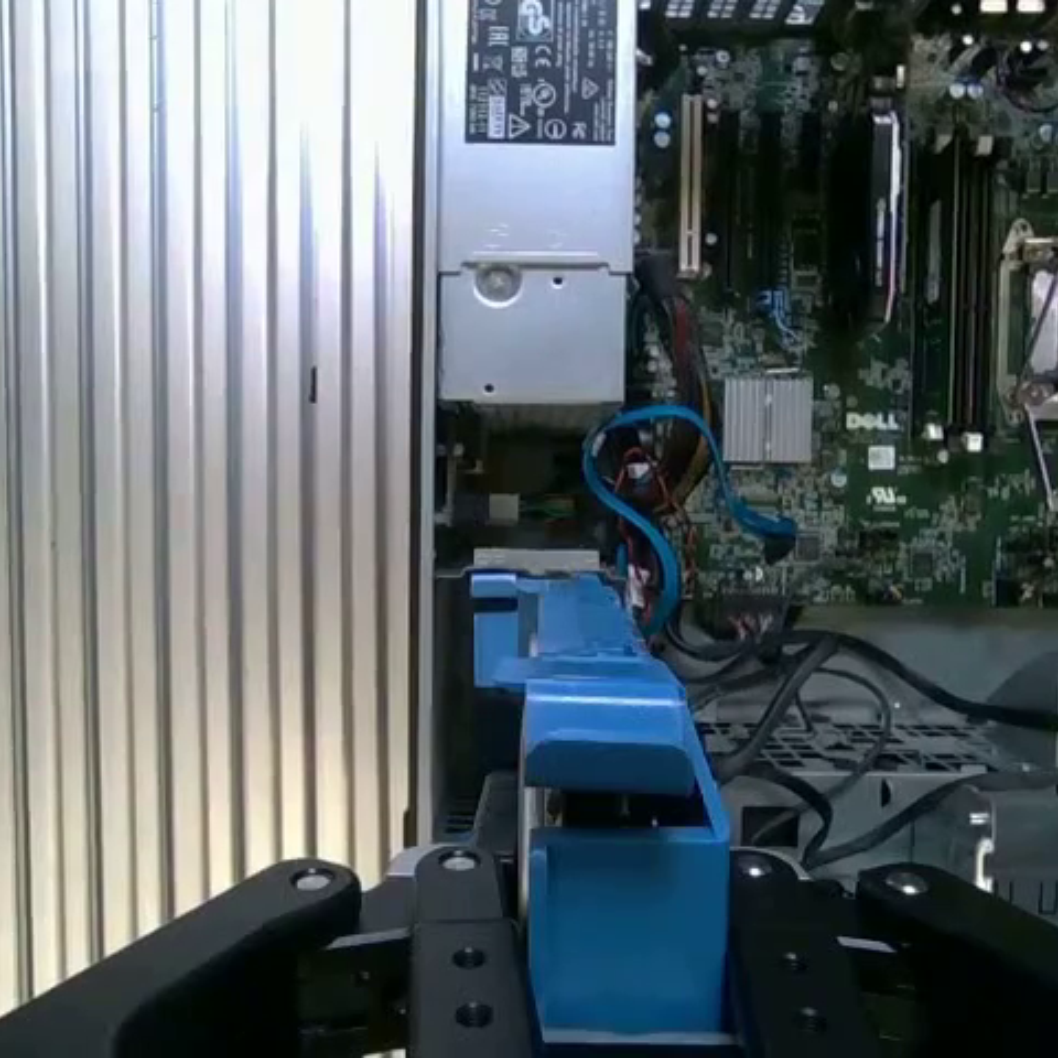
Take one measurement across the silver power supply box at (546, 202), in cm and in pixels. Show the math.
True size ≈ 6.3 cm
Endpoints: (440, 201), (631, 203)
Apparent size = √((631 − 440)² + (203 − 201)²) = 191 px
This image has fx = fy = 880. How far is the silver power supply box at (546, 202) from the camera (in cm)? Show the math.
Depth = focal length × true size ÷ apparent size = 880 × 6.3 ÷ 191 = 29.0 cm
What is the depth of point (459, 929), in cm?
9.8
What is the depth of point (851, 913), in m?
0.107
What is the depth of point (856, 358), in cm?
43.3
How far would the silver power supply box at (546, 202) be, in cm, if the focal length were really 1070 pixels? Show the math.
Depth = focal length × true size ÷ apparent size = 1070 × 6.3 ÷ 191 = 35.3 cm
